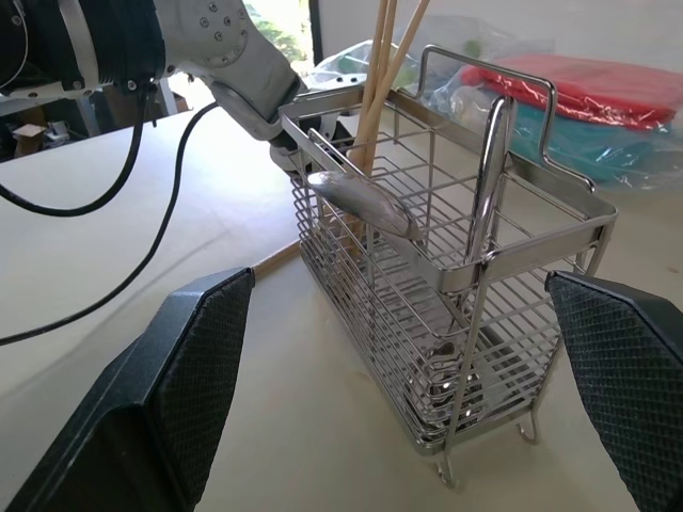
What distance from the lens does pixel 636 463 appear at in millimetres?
69

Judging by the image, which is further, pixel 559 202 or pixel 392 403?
pixel 392 403

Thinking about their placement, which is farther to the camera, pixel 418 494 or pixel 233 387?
pixel 418 494

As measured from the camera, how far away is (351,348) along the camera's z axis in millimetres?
305

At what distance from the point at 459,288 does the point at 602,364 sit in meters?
0.07

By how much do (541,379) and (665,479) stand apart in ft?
0.58

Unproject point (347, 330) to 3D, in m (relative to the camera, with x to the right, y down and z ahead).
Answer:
(0.008, 0.056, 0.316)

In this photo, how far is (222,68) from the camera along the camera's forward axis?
288 millimetres

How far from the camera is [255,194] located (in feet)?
1.63

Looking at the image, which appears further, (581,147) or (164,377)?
(581,147)

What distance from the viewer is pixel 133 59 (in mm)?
248

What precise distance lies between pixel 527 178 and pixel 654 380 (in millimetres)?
148

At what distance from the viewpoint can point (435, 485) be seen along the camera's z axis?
8.73 inches

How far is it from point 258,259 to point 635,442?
34.9cm

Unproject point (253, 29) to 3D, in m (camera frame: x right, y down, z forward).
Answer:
(-0.057, -0.156, 0.289)

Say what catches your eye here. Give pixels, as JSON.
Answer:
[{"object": "spoon", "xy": [491, 181]}]

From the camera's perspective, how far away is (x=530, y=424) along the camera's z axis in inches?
9.57

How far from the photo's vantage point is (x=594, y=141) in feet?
1.40
